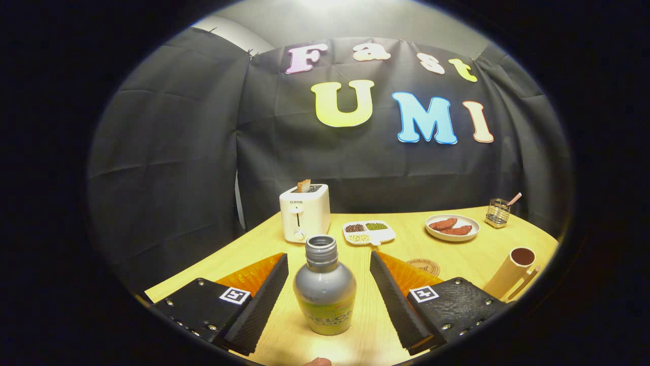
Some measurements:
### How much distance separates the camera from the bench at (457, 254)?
It's 28.4 cm away.

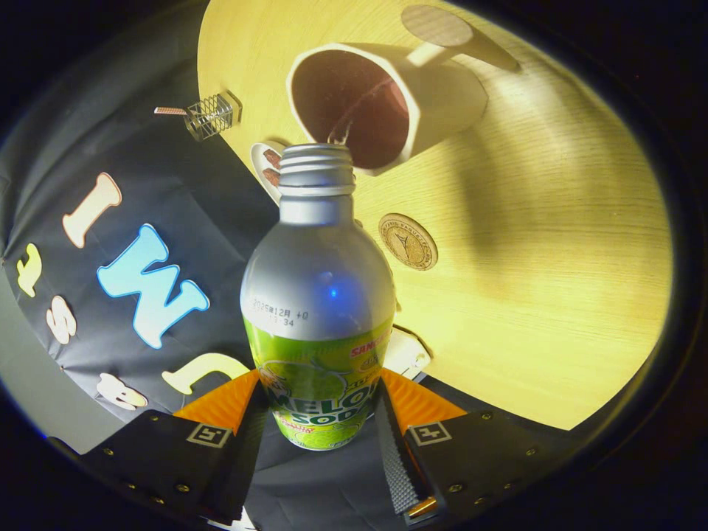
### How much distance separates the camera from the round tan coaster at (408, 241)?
It's 34.0 cm away.

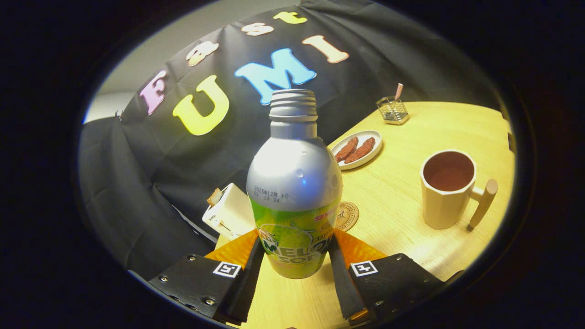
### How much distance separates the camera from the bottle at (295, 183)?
It's 7.3 cm away.

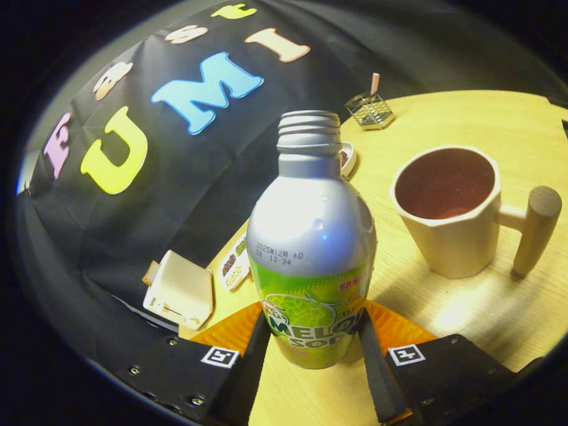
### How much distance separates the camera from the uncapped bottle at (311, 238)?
It's 7.2 cm away.

